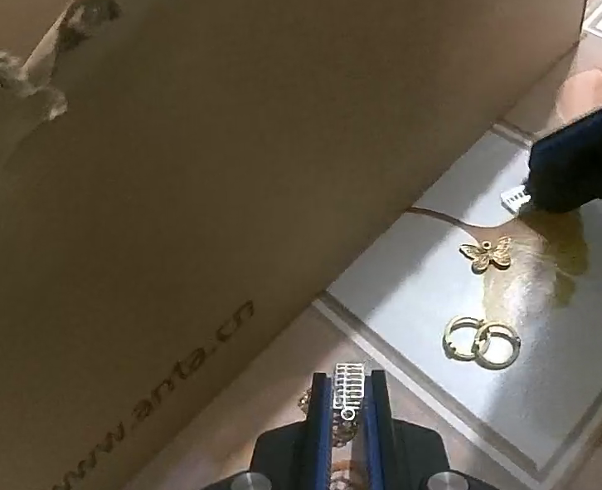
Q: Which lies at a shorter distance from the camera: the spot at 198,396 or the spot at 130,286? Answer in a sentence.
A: Pretty sure it's the spot at 130,286.
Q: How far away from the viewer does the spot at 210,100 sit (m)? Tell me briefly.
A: Close to 0.079m.
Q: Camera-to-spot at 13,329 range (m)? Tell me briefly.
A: Maybe 0.072m.
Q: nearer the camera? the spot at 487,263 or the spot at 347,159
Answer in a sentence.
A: The spot at 347,159 sits closer.
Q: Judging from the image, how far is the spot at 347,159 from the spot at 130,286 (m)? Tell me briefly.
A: 0.056m
